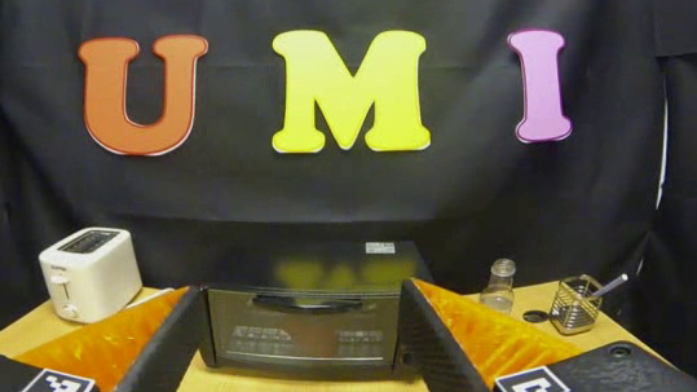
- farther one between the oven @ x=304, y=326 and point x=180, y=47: point x=180, y=47
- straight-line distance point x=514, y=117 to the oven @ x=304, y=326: 65.6 cm
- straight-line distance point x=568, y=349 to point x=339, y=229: 77.8 cm
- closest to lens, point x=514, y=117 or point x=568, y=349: point x=568, y=349
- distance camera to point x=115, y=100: 75.2 cm
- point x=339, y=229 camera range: 87.0 cm
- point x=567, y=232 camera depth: 93.0 cm
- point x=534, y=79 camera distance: 83.6 cm
